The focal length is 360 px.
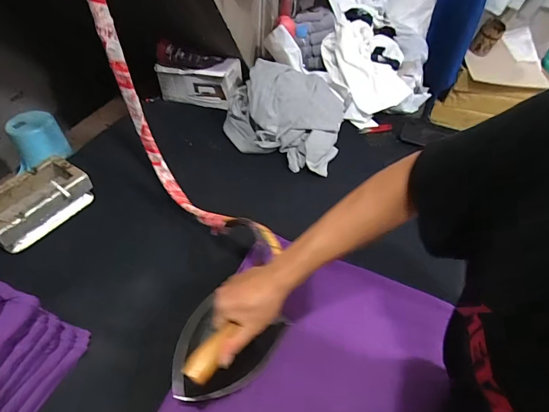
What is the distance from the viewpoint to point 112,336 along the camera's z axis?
61.9 centimetres

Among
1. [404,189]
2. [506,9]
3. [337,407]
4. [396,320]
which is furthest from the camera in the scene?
[506,9]

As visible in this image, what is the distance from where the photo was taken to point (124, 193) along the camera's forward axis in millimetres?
914

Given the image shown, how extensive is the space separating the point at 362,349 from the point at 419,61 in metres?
1.129

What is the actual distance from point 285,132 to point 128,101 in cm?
42.1

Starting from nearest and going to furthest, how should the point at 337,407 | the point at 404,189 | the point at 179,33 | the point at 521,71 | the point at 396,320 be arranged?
the point at 404,189, the point at 337,407, the point at 396,320, the point at 179,33, the point at 521,71

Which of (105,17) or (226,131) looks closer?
(105,17)

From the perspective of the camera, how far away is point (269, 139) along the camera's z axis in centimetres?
99.4

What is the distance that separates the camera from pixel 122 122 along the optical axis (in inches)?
43.94

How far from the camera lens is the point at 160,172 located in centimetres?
81.1

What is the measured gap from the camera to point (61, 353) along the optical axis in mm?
581

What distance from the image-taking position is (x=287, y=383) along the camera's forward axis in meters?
0.589

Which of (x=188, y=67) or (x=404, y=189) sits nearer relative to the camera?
(x=404, y=189)

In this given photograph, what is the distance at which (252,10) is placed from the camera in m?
1.005

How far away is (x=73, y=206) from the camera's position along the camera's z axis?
0.839 m

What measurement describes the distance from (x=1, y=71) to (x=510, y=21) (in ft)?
6.413

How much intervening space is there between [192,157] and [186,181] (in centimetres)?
8.3

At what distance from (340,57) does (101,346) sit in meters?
0.988

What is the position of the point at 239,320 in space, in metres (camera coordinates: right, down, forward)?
(-0.048, 0.156, 0.488)

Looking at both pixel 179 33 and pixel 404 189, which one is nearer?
pixel 404 189

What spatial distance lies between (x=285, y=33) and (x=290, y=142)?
351 millimetres

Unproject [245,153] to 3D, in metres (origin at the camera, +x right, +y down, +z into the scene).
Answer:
(-0.082, -0.148, 1.026)

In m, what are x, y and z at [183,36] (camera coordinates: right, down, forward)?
(-0.249, -0.463, 0.991)
